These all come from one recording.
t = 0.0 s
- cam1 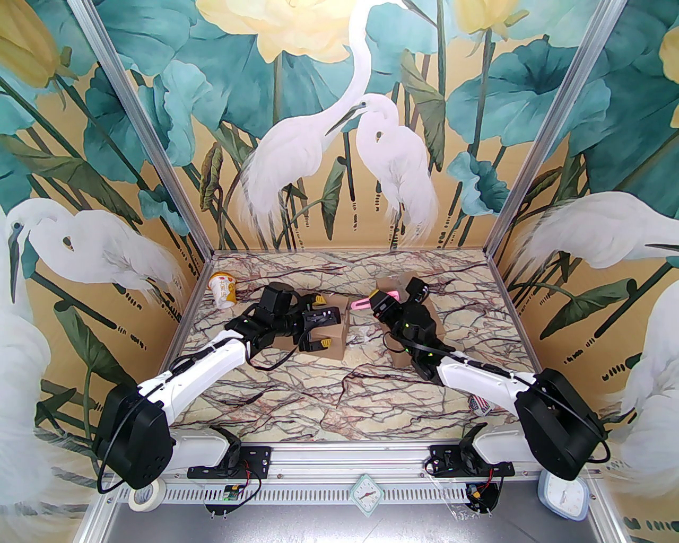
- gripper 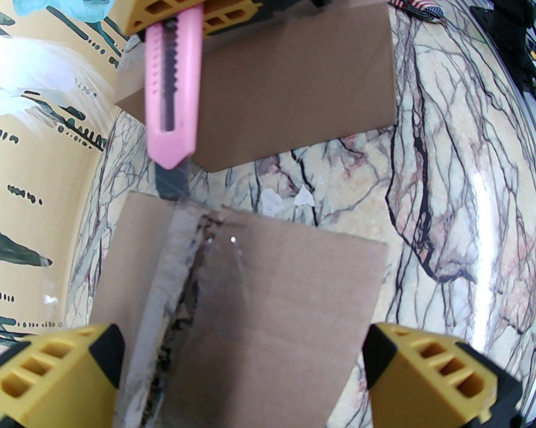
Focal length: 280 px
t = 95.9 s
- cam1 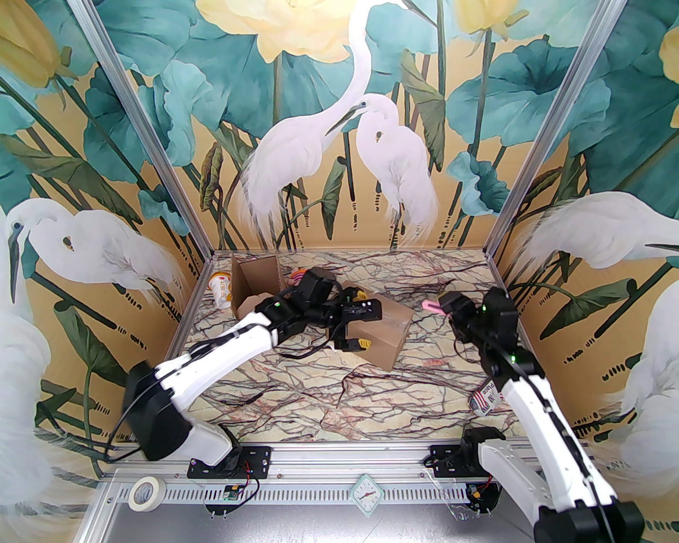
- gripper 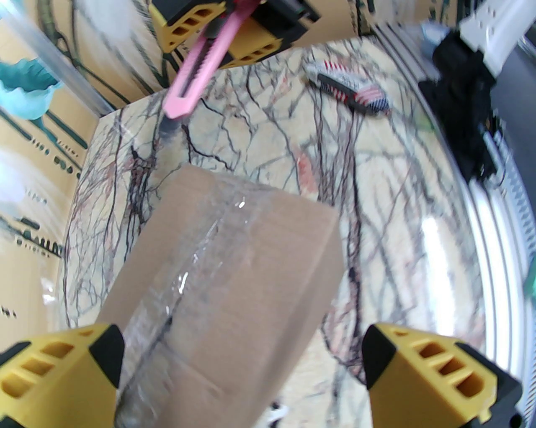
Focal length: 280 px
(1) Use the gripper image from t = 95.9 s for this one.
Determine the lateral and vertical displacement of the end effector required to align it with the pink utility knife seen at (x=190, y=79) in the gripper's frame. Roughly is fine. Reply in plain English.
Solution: Move 26 millimetres left and 80 millimetres up.
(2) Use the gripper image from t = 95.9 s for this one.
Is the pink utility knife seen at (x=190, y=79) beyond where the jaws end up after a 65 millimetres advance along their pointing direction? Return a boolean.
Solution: true
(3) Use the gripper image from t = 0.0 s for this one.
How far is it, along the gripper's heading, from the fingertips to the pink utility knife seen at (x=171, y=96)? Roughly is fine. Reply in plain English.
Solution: 65 millimetres in the pointing direction.
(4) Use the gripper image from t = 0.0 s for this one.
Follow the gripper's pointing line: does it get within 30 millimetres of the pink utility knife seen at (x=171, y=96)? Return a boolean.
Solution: false
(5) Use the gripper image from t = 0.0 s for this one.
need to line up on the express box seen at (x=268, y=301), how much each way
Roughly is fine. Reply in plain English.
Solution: Just 14 millimetres right and 14 millimetres up.
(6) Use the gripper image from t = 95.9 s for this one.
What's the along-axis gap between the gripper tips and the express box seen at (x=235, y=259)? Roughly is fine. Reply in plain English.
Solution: The express box seen at (x=235, y=259) is 76 millimetres ahead.
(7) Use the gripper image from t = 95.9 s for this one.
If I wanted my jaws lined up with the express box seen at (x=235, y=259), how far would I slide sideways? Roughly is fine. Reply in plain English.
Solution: Estimate: 3 millimetres right.
